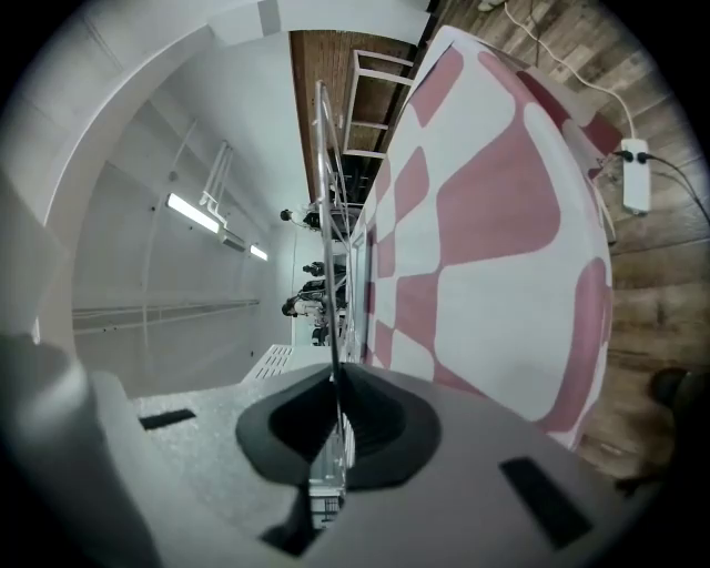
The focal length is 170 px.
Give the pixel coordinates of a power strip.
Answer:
(635, 175)

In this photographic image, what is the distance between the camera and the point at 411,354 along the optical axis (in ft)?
0.550

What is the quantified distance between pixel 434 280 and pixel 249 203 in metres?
5.288

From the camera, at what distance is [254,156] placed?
2.565 metres

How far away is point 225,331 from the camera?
386.8 cm

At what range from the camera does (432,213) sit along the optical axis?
13.6 centimetres

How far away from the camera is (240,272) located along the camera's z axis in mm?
4499

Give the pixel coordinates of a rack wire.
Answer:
(325,179)

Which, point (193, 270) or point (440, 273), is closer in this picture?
point (440, 273)

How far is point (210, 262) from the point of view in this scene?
10.209 feet

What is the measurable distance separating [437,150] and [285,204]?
205.40 inches

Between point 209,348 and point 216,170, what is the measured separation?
3.716 metres

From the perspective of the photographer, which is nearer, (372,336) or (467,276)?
(467,276)

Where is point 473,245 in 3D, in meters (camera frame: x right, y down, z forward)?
(0.081, -0.026, 0.091)

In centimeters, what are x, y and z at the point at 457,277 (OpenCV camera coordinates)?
(8.0, -0.6, 10.7)

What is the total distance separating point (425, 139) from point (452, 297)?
161 mm

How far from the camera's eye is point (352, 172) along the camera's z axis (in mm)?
2938

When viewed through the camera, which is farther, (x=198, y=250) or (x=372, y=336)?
(x=198, y=250)

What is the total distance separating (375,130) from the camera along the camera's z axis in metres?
2.202
